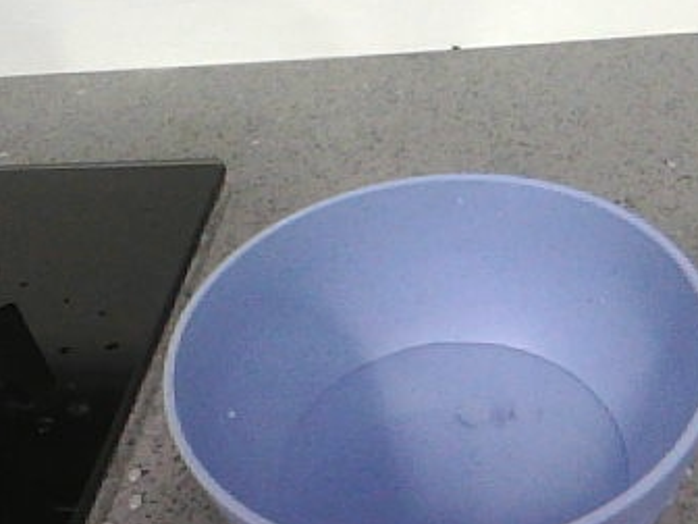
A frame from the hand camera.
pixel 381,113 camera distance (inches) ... 20.4
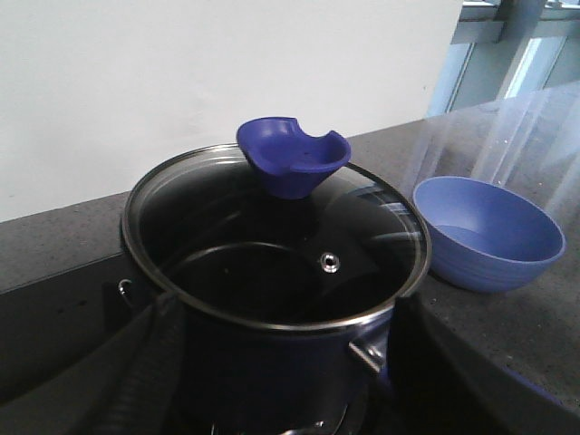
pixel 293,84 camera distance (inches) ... 23.2
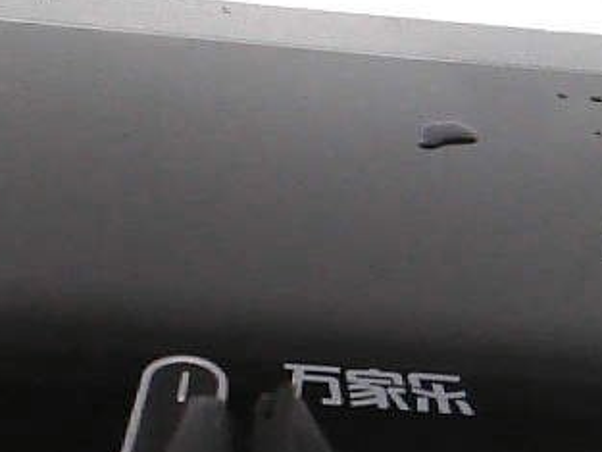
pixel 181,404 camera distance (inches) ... 6.3
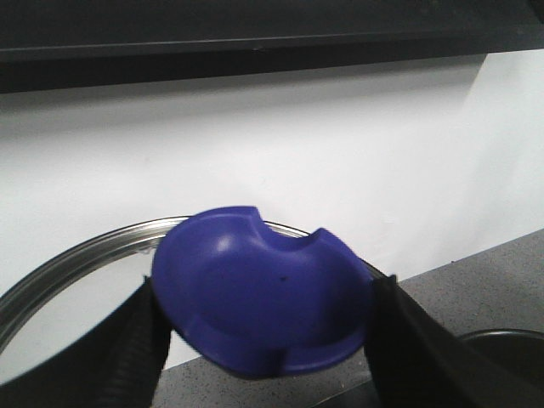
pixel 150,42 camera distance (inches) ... 9.3
